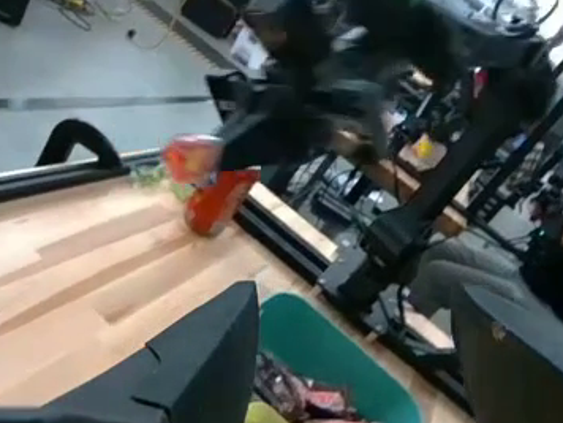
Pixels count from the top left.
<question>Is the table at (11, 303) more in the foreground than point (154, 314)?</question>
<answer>yes</answer>
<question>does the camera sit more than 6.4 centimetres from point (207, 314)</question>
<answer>yes</answer>
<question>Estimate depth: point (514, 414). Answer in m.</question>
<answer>around 0.077 metres</answer>
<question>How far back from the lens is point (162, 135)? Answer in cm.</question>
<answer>around 308.3 centimetres</answer>
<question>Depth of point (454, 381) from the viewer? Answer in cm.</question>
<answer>around 75.7 centimetres</answer>
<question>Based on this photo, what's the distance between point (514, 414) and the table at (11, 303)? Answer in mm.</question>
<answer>around 482 millimetres</answer>
